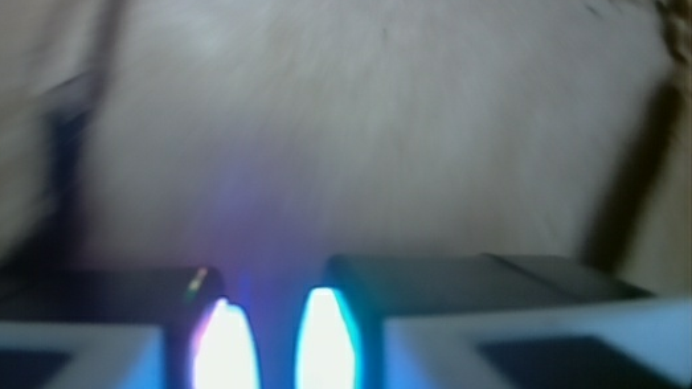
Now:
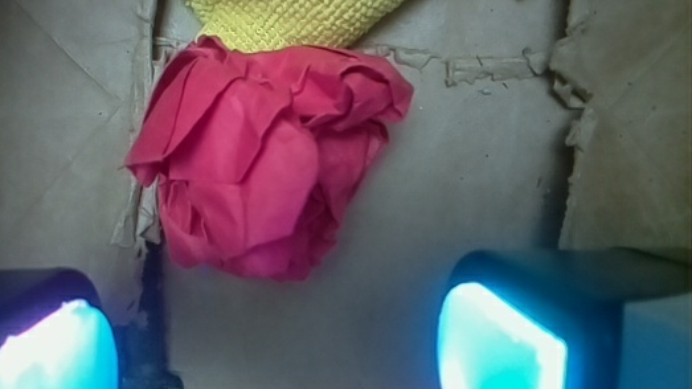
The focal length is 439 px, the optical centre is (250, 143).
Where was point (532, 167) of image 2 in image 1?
[617, 118]
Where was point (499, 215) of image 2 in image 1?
[566, 169]
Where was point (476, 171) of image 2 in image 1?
[557, 106]
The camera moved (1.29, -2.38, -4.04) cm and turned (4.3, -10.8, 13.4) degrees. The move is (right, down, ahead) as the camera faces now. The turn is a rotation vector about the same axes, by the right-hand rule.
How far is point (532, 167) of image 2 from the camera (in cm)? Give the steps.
Match in image 1: (617, 118)
Lens distortion: too large to triangulate
Depth ≈ 10.8 cm
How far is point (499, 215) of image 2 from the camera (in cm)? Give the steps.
Match in image 1: (566, 169)
Lens distortion: too large to triangulate
Depth ≈ 11.0 cm
